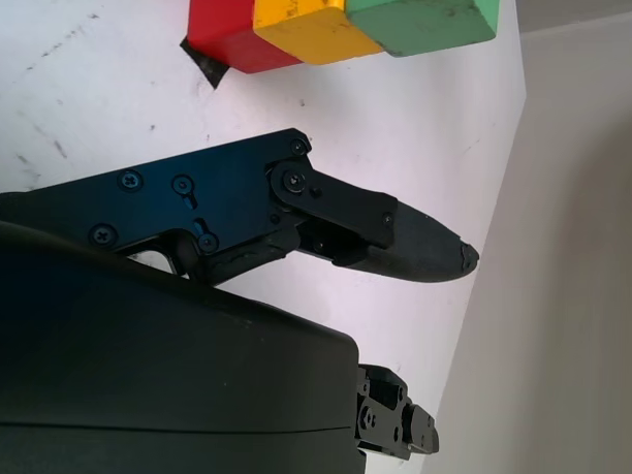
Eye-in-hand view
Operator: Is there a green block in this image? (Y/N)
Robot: Y.
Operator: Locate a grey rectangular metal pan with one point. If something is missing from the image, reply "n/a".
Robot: n/a
